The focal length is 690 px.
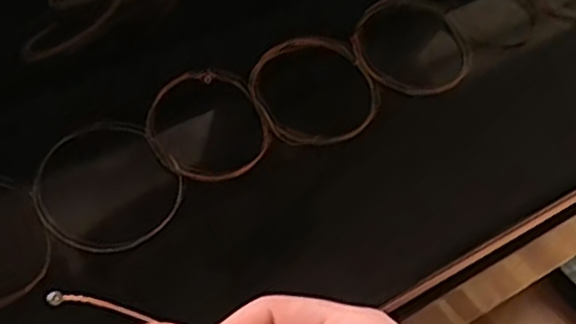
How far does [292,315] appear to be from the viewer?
25.3 cm

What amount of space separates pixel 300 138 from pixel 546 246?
0.987 metres

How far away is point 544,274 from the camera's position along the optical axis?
1.199 meters

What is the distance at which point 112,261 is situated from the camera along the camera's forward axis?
3.022 ft

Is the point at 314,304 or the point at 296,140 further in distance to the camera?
the point at 296,140

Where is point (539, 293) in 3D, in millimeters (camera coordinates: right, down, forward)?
(434, 226, 1180)

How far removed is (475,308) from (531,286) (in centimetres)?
10.9

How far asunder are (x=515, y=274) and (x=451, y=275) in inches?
28.31

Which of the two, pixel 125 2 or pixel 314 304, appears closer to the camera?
pixel 314 304

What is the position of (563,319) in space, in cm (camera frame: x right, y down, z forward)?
(46.4, 26.5, 115.1)

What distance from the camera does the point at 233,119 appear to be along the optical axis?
89.2 centimetres

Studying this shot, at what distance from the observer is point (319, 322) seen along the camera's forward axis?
250 millimetres

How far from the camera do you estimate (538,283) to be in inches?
46.77

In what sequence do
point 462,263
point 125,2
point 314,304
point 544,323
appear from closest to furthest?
point 314,304
point 125,2
point 462,263
point 544,323

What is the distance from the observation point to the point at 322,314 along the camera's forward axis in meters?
0.252

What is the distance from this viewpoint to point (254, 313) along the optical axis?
253 mm

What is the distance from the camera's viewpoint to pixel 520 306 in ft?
3.837

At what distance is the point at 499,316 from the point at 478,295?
0.049 metres

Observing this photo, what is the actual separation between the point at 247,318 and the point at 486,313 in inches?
39.32

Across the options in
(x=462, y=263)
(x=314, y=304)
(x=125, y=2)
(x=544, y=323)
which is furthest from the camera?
(x=544, y=323)

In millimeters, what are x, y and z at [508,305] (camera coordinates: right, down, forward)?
(377, 246, 1171)

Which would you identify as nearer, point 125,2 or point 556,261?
point 125,2
